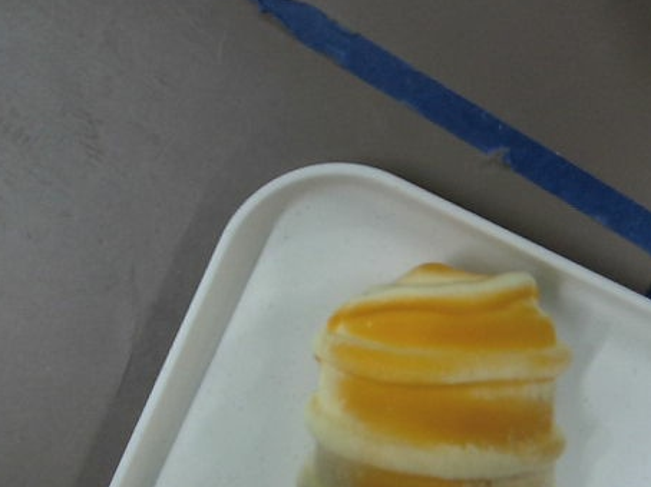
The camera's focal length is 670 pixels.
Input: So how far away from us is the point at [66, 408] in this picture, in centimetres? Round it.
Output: 20 cm
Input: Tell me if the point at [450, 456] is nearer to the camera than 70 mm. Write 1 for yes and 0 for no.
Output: 0
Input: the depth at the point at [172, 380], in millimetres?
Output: 188 mm
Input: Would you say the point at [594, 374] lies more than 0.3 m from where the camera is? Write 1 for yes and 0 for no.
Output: 0
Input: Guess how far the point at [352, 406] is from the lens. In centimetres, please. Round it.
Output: 16 cm
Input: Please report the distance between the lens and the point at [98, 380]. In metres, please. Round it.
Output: 0.20 m
